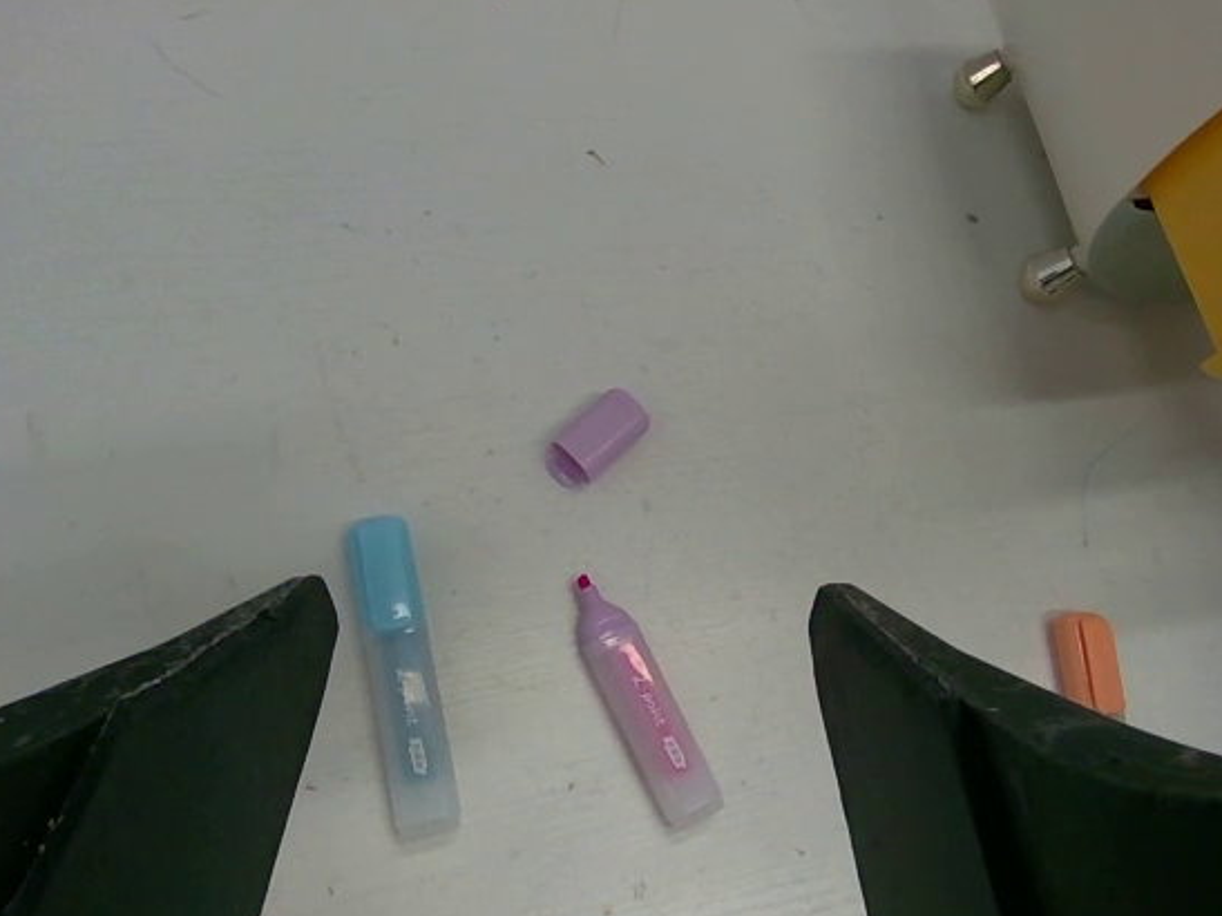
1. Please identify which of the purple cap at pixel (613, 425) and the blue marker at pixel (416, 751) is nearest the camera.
The blue marker.
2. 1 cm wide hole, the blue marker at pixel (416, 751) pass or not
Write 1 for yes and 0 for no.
0
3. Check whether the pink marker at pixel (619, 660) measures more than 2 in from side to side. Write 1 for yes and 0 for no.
0
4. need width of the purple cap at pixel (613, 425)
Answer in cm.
2 cm.
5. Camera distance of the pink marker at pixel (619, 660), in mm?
339 mm.
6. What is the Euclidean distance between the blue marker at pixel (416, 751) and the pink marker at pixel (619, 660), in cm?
8 cm.
